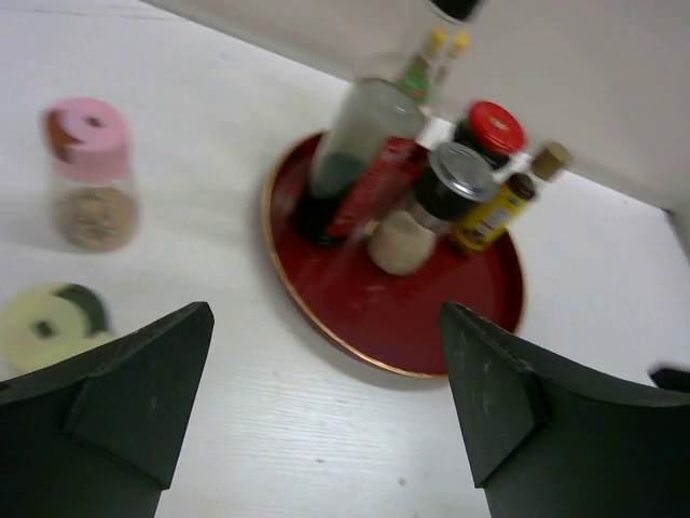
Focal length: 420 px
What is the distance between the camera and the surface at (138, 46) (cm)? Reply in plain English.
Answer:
In camera coordinates, the surface at (138, 46) has a depth of 46.3cm.
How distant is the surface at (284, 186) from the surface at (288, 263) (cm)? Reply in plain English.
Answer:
A straight line from the surface at (288, 263) to the surface at (284, 186) would be 9.1cm long.
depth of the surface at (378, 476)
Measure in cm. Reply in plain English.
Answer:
The range from the camera to the surface at (378, 476) is 32.7cm.
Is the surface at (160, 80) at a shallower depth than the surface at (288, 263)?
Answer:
Nope
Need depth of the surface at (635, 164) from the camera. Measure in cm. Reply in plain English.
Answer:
The range from the camera to the surface at (635, 164) is 70.1cm.
